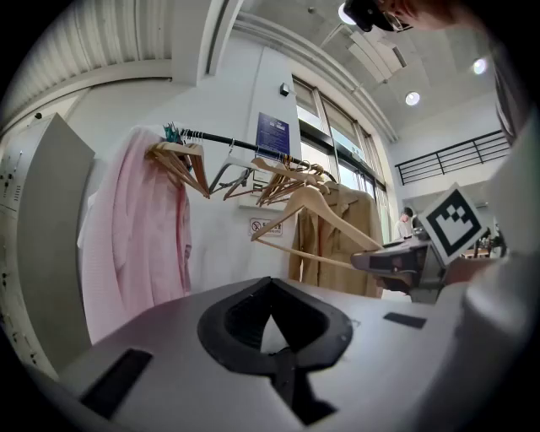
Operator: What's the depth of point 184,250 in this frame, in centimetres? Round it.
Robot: Close to 45 centimetres.
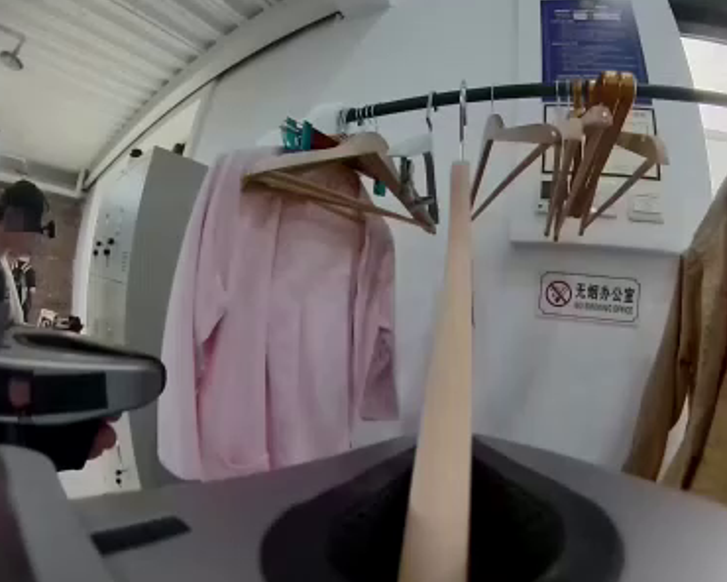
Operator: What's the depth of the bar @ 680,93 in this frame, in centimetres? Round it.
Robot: Close to 24 centimetres.
